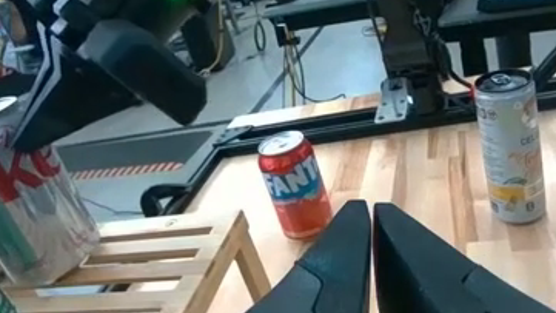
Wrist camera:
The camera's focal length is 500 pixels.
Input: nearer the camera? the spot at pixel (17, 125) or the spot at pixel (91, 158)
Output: spot at pixel (17, 125)
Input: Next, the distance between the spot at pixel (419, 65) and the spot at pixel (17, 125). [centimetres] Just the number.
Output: 53.7
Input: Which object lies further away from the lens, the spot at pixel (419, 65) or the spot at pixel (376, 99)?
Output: spot at pixel (376, 99)
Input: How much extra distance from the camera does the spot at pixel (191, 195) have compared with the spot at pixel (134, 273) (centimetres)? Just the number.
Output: 44.1
